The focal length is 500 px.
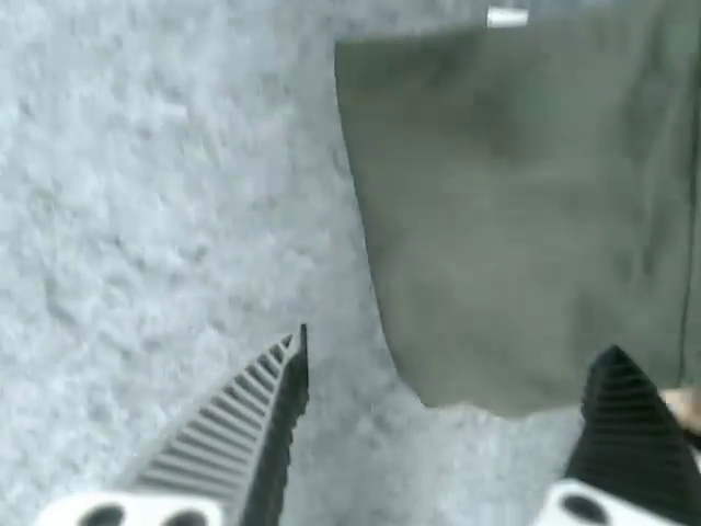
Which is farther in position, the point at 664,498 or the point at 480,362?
the point at 480,362

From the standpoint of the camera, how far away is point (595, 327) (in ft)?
0.689

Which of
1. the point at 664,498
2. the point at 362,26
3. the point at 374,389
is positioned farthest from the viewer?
the point at 374,389

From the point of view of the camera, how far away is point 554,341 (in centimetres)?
21.2

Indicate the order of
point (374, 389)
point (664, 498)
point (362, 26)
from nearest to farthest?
1. point (664, 498)
2. point (362, 26)
3. point (374, 389)

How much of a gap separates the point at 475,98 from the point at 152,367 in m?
0.178

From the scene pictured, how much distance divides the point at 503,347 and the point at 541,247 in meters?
0.049

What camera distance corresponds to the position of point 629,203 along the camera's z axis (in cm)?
18.4

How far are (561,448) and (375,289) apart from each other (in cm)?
12.6

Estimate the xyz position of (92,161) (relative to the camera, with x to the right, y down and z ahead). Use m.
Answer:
(-0.094, -0.037, 0.190)

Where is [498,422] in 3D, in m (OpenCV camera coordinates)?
(0.075, 0.077, 0.236)

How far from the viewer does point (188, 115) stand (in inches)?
7.16

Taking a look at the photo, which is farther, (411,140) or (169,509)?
(411,140)

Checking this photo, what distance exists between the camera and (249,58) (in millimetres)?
173

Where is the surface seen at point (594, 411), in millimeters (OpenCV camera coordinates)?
(48, 29, 94)

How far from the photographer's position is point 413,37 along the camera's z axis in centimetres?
16.4

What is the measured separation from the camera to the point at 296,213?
0.196 m

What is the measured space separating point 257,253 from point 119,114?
72 millimetres

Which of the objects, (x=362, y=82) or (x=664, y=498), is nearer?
(x=664, y=498)

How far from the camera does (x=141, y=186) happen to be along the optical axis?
0.193 m

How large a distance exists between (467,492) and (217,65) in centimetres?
22.3

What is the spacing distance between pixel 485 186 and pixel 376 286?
59 millimetres

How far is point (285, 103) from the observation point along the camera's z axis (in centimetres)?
17.8
